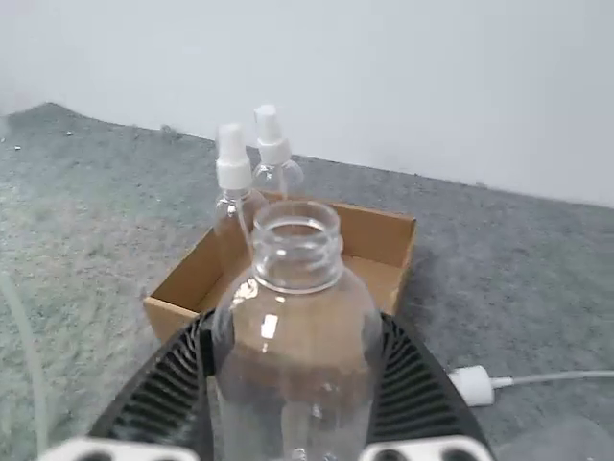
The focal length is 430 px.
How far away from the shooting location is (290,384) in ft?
0.34

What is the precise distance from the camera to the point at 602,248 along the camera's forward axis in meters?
0.36

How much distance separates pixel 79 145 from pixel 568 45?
589mm

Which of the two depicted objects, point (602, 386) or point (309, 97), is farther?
point (309, 97)

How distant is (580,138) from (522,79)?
0.288ft

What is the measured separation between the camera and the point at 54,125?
0.66m

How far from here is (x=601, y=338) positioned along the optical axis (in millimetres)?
309

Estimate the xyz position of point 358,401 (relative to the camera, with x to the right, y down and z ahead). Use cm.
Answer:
(1.4, 4.3, 10.8)

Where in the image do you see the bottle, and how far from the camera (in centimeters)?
(293,355), 10.1 centimeters

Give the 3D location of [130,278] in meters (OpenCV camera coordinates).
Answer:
(-0.162, 0.046, 0.410)

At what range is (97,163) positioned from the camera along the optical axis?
22.11 inches

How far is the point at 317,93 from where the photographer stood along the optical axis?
52.1 cm

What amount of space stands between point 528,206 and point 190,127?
450 mm

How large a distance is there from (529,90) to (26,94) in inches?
30.02

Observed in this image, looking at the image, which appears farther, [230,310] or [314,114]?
[314,114]

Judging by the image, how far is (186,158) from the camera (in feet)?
1.85

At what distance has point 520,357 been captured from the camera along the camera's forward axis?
303 mm
